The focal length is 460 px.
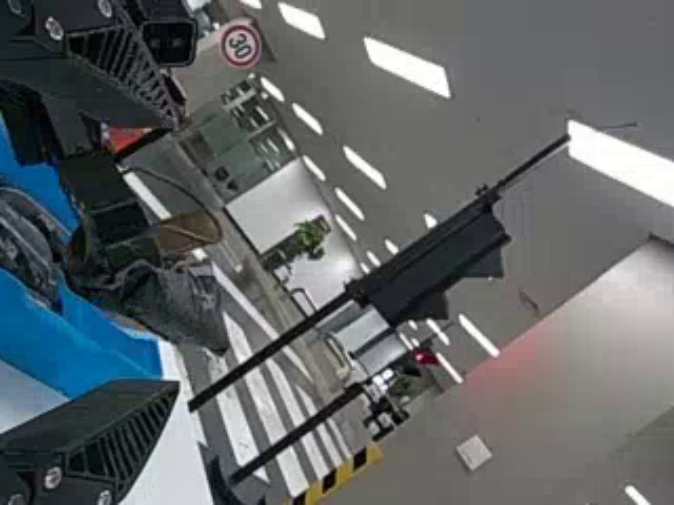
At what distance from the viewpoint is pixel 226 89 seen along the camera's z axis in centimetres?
639.2

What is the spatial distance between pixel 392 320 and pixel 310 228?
5.22 metres

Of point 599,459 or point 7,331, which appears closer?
point 7,331

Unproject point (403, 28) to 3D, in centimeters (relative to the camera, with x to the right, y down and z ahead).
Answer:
(55.0, -186.0, 375.2)

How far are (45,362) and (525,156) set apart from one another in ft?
11.06

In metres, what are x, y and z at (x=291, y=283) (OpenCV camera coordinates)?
(-0.733, 0.496, 7.468)

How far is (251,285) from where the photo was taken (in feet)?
23.55

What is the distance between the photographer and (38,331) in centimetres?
36.5

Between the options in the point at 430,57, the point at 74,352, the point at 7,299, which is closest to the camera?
the point at 7,299

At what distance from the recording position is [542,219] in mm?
3502

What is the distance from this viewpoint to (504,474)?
6.702ft

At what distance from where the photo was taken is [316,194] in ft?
23.51

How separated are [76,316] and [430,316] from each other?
1.86 meters

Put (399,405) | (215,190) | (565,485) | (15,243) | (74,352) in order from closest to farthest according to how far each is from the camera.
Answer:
(74,352), (15,243), (565,485), (215,190), (399,405)

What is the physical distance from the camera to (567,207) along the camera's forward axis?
3.10 meters

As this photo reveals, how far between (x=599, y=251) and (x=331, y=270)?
15.747 ft

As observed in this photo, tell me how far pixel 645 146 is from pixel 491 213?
0.83m

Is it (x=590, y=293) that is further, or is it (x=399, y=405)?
(x=399, y=405)

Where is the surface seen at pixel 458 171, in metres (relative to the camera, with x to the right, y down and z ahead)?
(1.173, -0.787, 4.405)

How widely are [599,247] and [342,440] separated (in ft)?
14.27

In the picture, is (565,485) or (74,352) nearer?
(74,352)

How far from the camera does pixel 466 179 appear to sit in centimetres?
434.1

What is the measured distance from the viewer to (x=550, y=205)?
3287 mm
